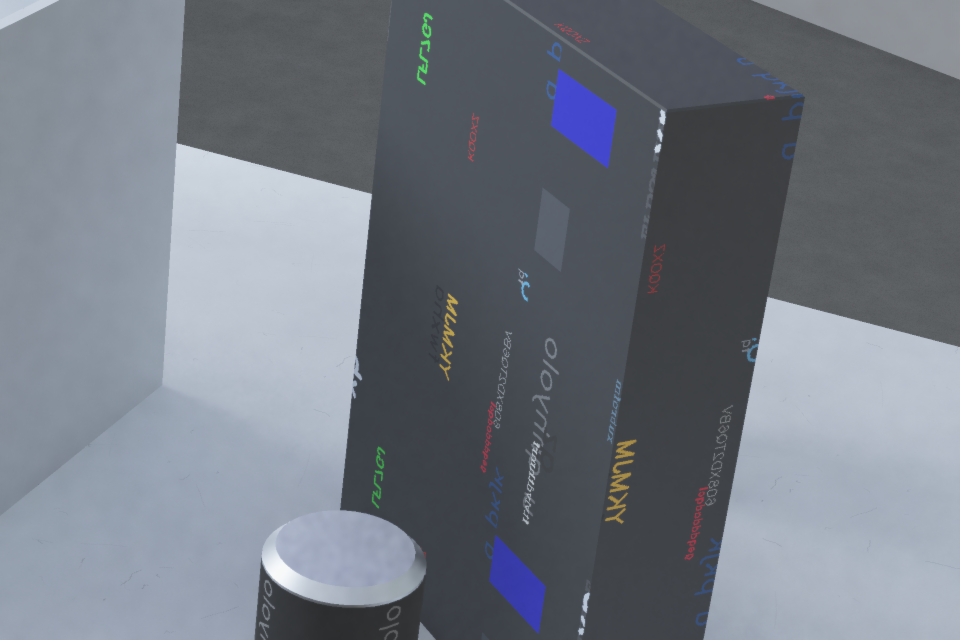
(1) Work out which of pixel (898,588) and pixel (503,247) is closer to the camera.
Solution: pixel (503,247)
(2) Range to pixel (753,258)?
Solution: about 80.8 centimeters
(3) Which is at less depth: pixel (830,445) or pixel (455,495)?
Solution: pixel (455,495)
(4) What distance is pixel (369,433) from the camera at?
Solution: about 98.1 centimeters
(5) How much distance separates the camera from pixel (306,4)?
Solution: about 375.5 centimeters
(6) How far do you reckon pixel (753,258) is from pixel (369,433)?
Solution: about 23.2 centimeters
